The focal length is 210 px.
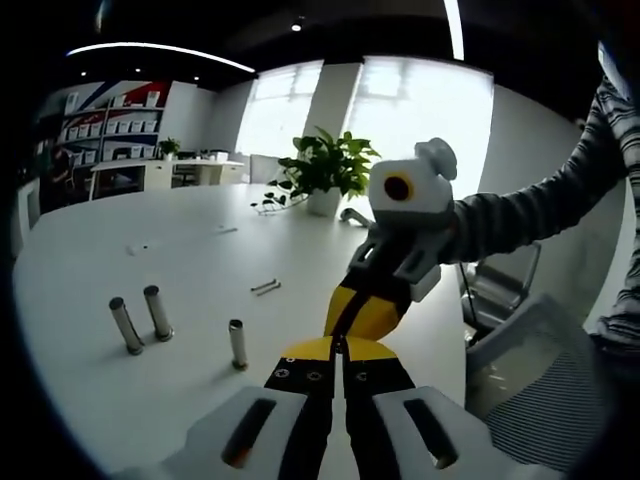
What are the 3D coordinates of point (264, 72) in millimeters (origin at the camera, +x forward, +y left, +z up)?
(3140, 1450, 3577)

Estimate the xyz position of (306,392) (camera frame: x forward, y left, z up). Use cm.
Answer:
(6.2, 1.0, -5.2)

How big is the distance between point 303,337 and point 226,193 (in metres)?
0.855

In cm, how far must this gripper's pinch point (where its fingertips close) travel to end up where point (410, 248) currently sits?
10.5

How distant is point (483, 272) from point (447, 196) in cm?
153.8

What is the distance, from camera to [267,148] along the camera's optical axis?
3345 millimetres

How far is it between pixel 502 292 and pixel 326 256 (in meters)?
1.523

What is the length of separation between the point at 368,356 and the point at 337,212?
2.980 feet

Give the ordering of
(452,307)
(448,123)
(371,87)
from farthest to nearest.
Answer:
(371,87) > (448,123) > (452,307)

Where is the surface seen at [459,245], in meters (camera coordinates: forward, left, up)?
(0.201, -0.135, -0.001)

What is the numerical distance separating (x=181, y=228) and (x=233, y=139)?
435.0cm

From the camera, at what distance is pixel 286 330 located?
0.253 meters

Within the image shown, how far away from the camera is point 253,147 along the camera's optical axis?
351.7 cm

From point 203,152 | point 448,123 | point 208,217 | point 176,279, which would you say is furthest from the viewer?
point 203,152

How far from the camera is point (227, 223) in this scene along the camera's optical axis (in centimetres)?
54.0

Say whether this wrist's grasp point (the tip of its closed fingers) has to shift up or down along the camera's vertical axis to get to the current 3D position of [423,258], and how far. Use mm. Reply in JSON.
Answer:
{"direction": "up", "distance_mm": 48}

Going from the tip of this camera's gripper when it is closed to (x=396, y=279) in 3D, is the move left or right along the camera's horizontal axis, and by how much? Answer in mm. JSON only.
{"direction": "right", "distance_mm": 43}

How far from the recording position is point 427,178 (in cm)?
15.4

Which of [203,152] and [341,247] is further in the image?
[203,152]

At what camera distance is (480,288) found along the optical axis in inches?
48.19

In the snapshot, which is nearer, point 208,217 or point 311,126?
point 208,217

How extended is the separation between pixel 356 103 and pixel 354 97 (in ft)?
0.310

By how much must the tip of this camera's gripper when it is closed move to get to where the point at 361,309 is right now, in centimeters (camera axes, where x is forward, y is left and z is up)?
(2.9, -1.6, 1.3)

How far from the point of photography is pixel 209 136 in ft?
13.519

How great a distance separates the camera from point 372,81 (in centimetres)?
225.9

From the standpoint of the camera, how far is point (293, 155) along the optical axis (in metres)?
3.104

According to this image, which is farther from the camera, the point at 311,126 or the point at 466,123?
the point at 311,126
